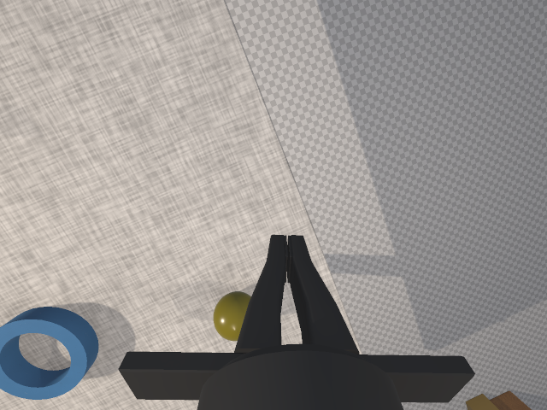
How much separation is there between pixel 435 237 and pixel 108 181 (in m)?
1.518

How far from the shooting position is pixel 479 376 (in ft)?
5.073

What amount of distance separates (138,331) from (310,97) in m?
1.079

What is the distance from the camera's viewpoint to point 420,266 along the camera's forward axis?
133.3cm

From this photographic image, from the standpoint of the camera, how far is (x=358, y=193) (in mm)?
1205

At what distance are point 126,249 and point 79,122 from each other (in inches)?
6.07

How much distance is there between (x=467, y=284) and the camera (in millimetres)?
1393

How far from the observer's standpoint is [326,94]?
1.094 metres

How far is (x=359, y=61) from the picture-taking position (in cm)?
108.4

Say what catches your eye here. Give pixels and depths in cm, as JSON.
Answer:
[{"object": "ball", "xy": [231, 314], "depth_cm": 27.2}]

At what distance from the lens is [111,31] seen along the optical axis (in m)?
0.249

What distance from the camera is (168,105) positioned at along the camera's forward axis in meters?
0.268

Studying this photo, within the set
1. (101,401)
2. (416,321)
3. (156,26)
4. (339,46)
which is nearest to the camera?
(156,26)

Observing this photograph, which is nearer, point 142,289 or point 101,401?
point 142,289

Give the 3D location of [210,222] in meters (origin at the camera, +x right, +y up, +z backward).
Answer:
(-0.080, -0.022, -0.300)

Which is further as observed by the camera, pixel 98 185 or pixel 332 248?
pixel 332 248

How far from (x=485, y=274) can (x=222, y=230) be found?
69.30 inches

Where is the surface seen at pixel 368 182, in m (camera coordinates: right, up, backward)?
(0.486, 0.115, -1.200)
